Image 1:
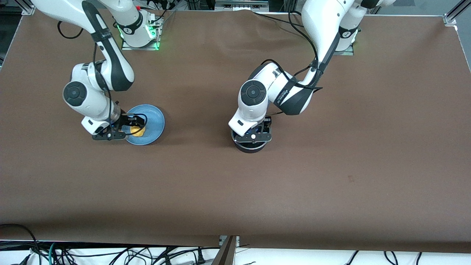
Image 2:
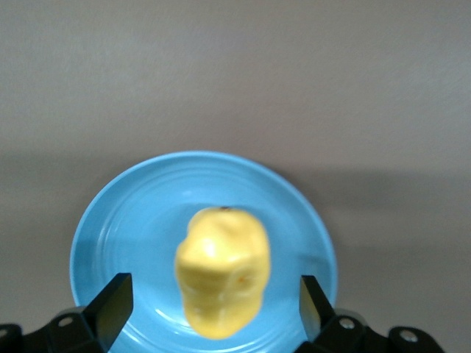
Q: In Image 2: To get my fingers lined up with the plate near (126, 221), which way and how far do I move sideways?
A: Left 7.5 cm.
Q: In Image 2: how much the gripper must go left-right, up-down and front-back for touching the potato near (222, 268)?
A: Right 0.2 cm; up 0.3 cm; forward 1.1 cm.
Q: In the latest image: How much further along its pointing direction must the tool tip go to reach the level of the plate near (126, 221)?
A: 5.9 cm.
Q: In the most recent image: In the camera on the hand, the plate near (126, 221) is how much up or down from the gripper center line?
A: Up 2.0 cm.
